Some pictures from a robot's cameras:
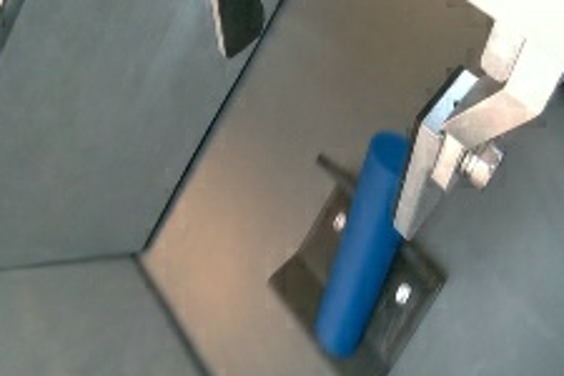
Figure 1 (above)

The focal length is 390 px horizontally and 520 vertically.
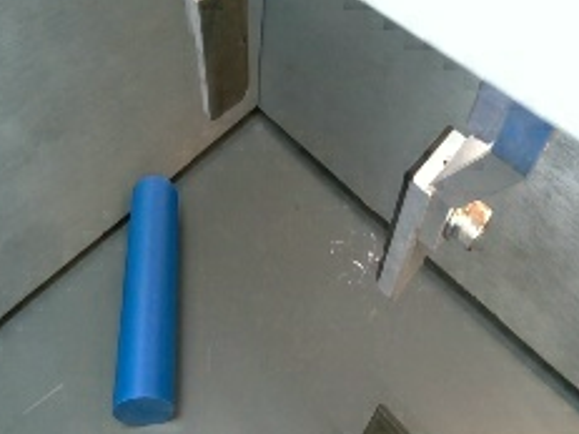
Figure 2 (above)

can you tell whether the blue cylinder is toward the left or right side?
left
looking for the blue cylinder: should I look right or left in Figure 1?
right
